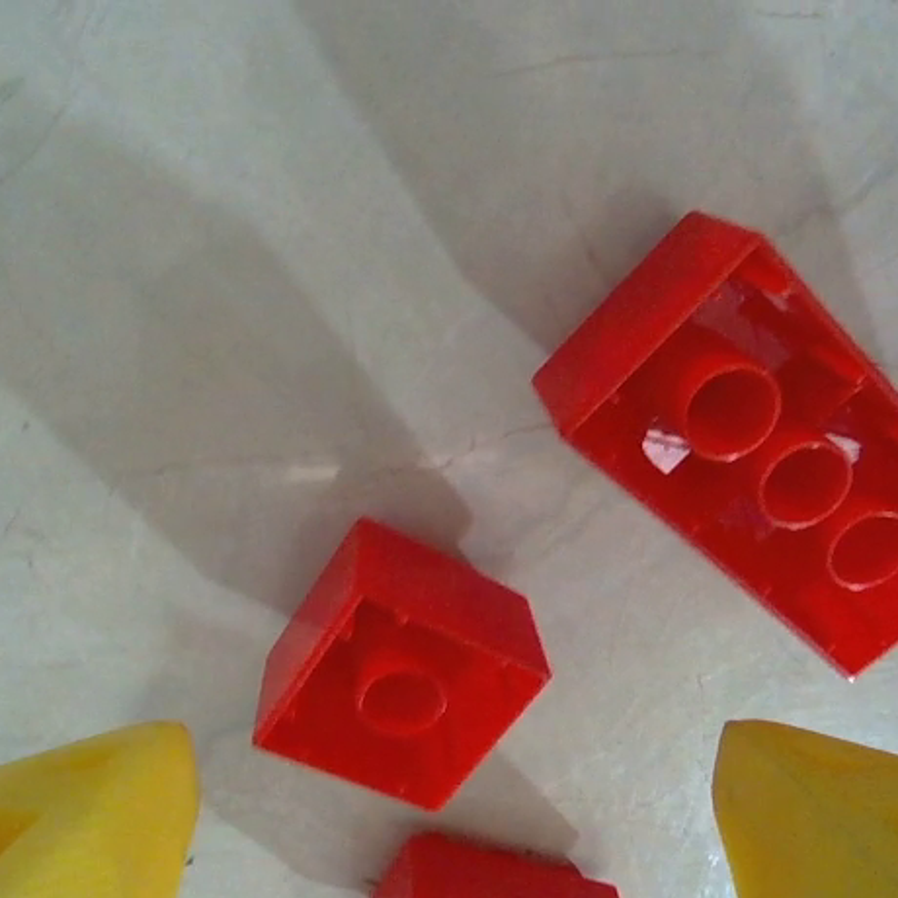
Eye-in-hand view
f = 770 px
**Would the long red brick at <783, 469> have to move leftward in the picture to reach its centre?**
Yes

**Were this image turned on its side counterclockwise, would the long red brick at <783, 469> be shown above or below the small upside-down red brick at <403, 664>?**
Above

